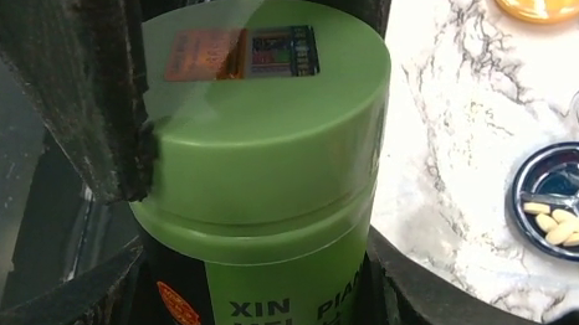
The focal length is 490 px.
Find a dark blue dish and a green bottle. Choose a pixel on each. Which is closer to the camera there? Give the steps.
Dark blue dish: at (569, 175), depth ~ 30.1 cm
Green bottle: at (268, 94), depth ~ 7.3 cm
Depths: 7.3 < 30.1
Answer: green bottle
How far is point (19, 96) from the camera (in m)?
0.449
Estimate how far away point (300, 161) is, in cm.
6.9
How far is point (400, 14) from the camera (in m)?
0.375
